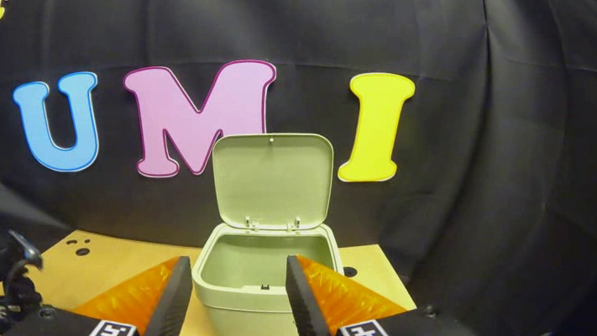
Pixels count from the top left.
Question: closer to camera: the point at (233, 223) or the point at (311, 139)?
1: the point at (311, 139)
2: the point at (233, 223)
Answer: 1

Question: Of the point at (377, 236) and the point at (344, 46), which has the smaller depth?
1: the point at (344, 46)
2: the point at (377, 236)
Answer: 1

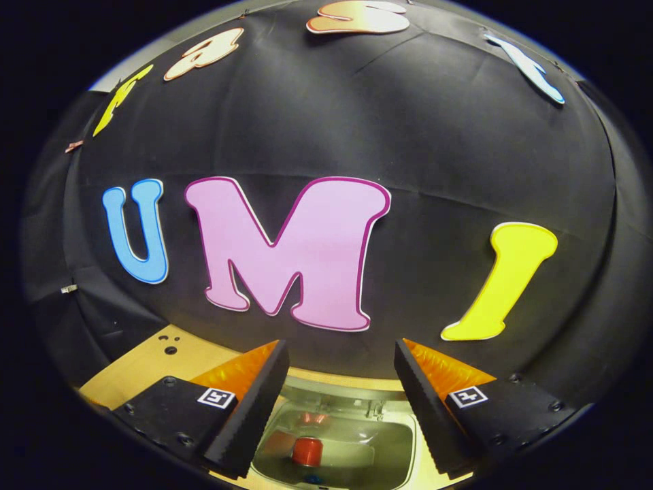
Question: closer to camera: the point at (211, 179) or the point at (273, 303)?
1: the point at (211, 179)
2: the point at (273, 303)
Answer: 1

Question: Of the point at (403, 260) and the point at (328, 334), which has the smaller depth?
1: the point at (328, 334)
2: the point at (403, 260)
Answer: 2

